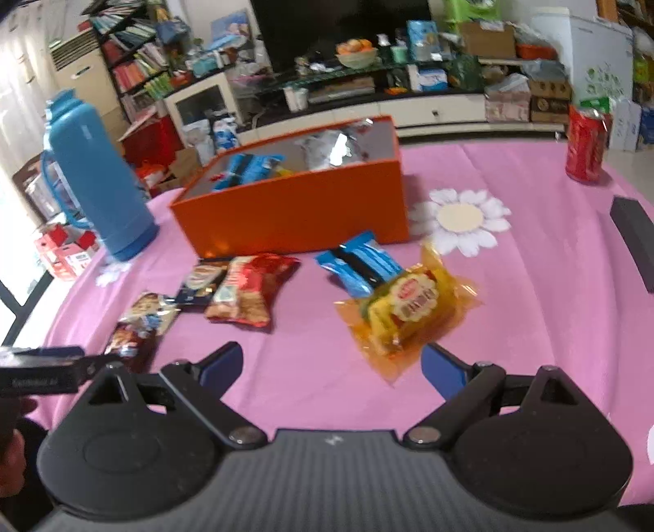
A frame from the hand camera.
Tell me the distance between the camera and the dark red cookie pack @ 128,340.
290mm from the camera.
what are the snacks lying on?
a pink tablecloth with white flowers
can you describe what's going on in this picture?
a few wrapped snacks lie on a pink table in front of an open orange box that has more packs inside. a blue thermos stands on the left and a red can on the right, with black gripper parts at the bottom. behind the table there's a cluttered room with shelves, a tv and a low cabinet.
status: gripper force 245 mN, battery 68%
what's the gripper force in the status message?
245 mN
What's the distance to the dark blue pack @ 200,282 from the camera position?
Close to 341mm.
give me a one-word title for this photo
snacks
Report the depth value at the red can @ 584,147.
The depth is 312mm.
